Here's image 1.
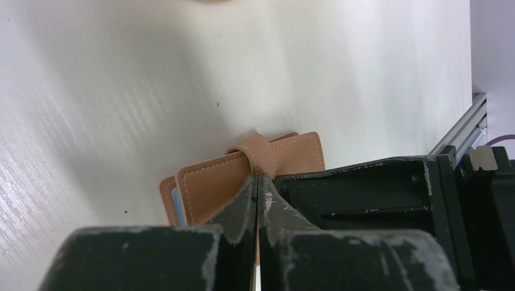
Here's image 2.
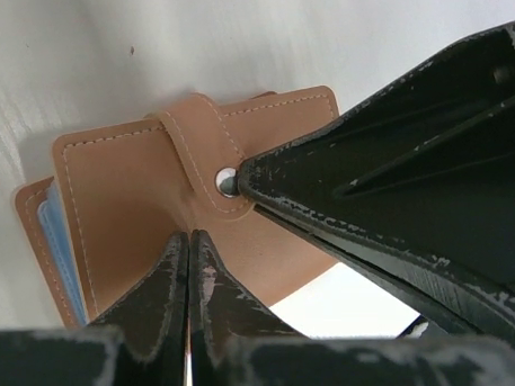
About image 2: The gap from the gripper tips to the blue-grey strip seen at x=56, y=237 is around 40 mm.
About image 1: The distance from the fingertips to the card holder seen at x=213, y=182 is 27 mm.
